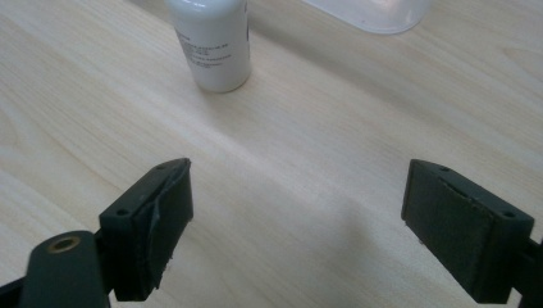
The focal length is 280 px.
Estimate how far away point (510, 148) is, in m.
0.134
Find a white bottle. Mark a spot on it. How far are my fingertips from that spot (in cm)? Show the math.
Where the fingertips would meet: at (292, 175), depth ~ 11.2 cm
White bottle: at (210, 21), depth ~ 10.0 cm
Ahead = object depth - fingertip depth = 10.0 - 11.2 = -1.2 cm
Right of the fingertips ~ -3.1 cm
Down from the fingertips ~ -5.6 cm
Straight-line distance = sqrt(ahead**2 + right**2 + down**2) = sqrt((-1.2)**2 + (-3.1)**2 + (-5.6)**2) = 6.5 cm
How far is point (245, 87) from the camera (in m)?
0.142
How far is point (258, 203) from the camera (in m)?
0.122
